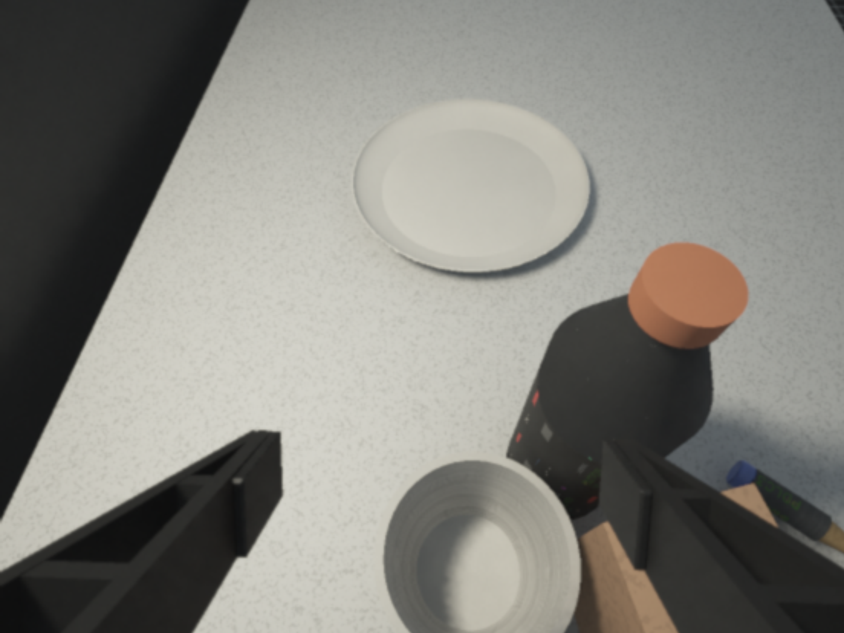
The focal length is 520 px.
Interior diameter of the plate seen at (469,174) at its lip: 19.5cm
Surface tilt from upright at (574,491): 0°
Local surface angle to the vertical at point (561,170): 65°
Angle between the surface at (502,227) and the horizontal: 0°
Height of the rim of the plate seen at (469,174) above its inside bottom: 1.5cm
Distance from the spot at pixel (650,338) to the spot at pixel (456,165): 33.2cm
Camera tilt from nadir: 30°
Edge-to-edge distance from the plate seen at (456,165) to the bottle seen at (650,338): 10.9cm
